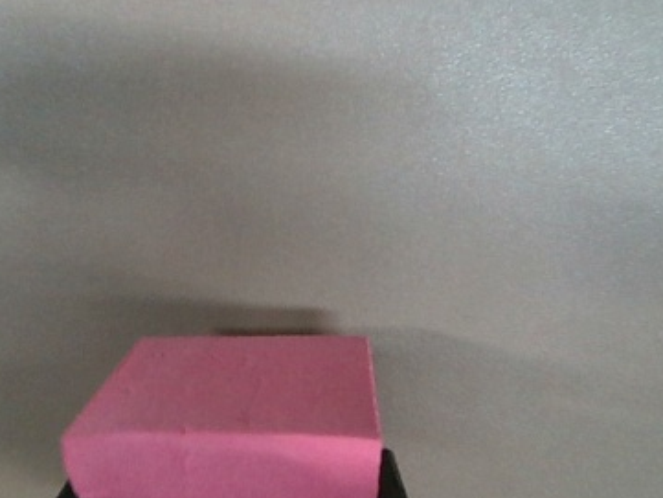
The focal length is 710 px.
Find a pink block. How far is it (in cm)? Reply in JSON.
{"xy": [221, 456], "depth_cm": 12.4}
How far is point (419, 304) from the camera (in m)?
0.203
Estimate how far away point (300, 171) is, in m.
0.198
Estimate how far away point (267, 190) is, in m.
0.200
